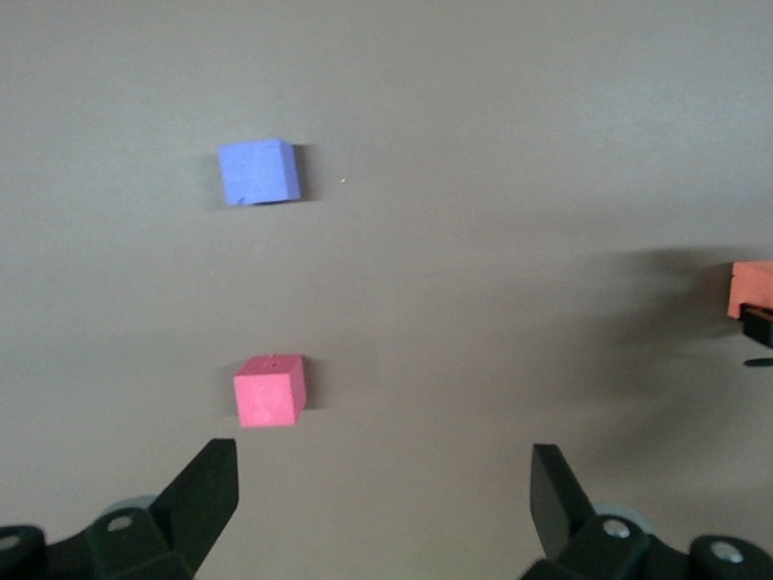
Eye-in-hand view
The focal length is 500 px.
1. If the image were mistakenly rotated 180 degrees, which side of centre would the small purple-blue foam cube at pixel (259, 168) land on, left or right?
right
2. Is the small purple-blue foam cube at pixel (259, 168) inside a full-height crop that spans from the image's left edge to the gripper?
yes
